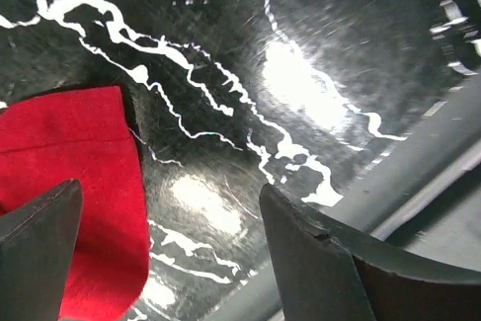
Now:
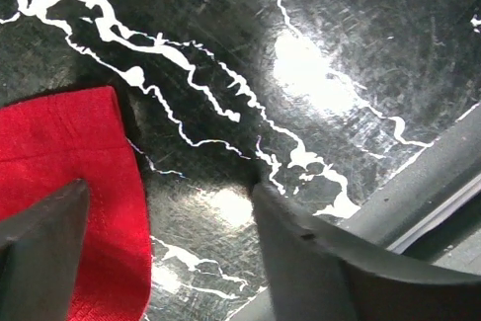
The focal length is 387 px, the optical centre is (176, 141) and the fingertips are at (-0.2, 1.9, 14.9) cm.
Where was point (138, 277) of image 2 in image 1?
[137, 259]
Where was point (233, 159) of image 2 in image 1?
[227, 150]
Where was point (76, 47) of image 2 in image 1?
[89, 48]
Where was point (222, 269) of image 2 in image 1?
[217, 253]
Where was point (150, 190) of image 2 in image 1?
[151, 178]
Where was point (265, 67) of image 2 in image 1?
[255, 67]
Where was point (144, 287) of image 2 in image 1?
[143, 270]
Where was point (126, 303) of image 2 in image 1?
[126, 283]
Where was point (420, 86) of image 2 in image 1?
[391, 85]
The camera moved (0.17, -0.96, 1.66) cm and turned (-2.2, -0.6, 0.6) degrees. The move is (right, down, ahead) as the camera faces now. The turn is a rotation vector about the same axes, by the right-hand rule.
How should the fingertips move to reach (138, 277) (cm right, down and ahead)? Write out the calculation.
Same point in image 1: (137, 259)
Lens distortion: small
Without the rotation = (137, 259) rotated by (2.2, 0.6, -0.6) degrees = (143, 243)
Shift in y = 243 - 277 = -34 px
Pixels from centre = 243 - 141 = 102 px
Depth = (focal length * move down - pixels from centre * move ahead) / shift = (387 * (-0.96) - 102 * 1.66) / (-34) = (-371.52 - 169.32) / (-34) = -540.84 / (-34) = 15.9 cm
Right of the camera = (x - centre x) * depth / focal length = (138 - 176) * 15.9 / 387 = -1.6 cm
Down from the camera = (y - centre y) * depth / focal length = (277 - 141) * 15.9 / 387 = 5.6 cm
From the fingertips = (right, down, depth) - fingertips = (-1.6, 5.6, 15.9) - (-0.2, 1.9, 14.9) = (-1.4, 3.7, 1.0) cm
If I closed now, would that point be between the fingertips? no
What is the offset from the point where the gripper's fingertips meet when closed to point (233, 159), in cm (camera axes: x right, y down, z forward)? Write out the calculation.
Same point in image 1: (227, 150)
Lens distortion: small
Without the rotation = (227, 150) rotated by (2.2, 0.6, -0.6) degrees = (231, 135)
Shift in y = 135 - 159 = -24 px
Pixels from centre = 135 - 141 = -6 px
Depth = (focal length * move down - pixels from centre * move ahead) / shift = (387 * (-0.96) - (-6) * 1.66) / (-24) = (-371.52 - (-9.96)) / (-24) = -361.56 / (-24) = 15.1 cm
Right of the camera = (x - centre x) * depth / focal length = (233 - 176) * 15.1 / 387 = 2.2 cm
Down from the camera = (y - centre y) * depth / focal length = (159 - 141) * 15.1 / 387 = 0.7 cm
From the fingertips = (right, down, depth) - fingertips = (2.2, 0.7, 15.1) - (-0.2, 1.9, 14.9) = (2.4, -1.2, 0.2) cm
If I closed now, would that point be between the fingertips? maybe
